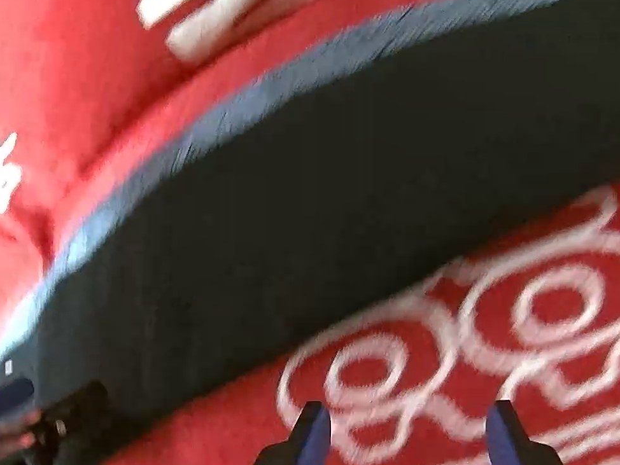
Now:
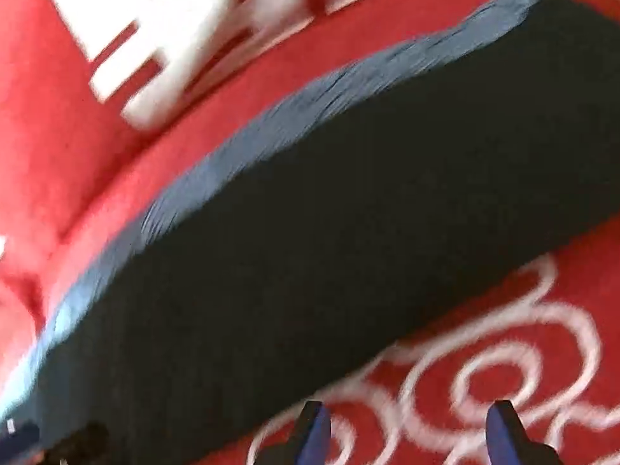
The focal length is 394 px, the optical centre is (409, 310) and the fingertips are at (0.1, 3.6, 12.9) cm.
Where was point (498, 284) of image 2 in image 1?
[561, 210]
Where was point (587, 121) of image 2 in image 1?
out of view
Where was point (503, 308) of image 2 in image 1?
[566, 233]
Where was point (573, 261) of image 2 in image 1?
out of view
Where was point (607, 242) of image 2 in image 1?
out of view
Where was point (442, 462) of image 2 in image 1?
[499, 385]
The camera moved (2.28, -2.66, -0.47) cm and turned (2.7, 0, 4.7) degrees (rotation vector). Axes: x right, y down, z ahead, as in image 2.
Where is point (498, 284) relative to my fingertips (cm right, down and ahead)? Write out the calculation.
Match in image 1: (561, 210)
Lens distortion: too large to triangulate
Depth by eye ≈ 14.5 cm
Right of the camera = (x − centre x) × depth / focal length = (498 − 409) × 14.5 / 394 = 3.3 cm
Down from the camera = (y − centre y) × depth / focal length = (284 − 310) × 14.5 / 394 = -1.0 cm
Offset = (right, down, depth) − fingertips = (3.3, -1.0, 14.5) − (0.1, 3.6, 12.9) = (3.2, -4.6, 1.6) cm
Between the fingers? no
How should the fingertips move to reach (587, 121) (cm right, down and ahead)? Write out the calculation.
Match in image 1: out of view, so can't triangulate
Depth by eye ≈ 13.9 cm
Right of the camera ≈ 7.5 cm
Down from the camera ≈ -7.9 cm
Offset = (right, down, depth) − fingertips = (7.5, -7.9, 13.9) − (0.1, 3.6, 12.9) = (7.4, -11.5, 1.0) cm
Between the fingers? no
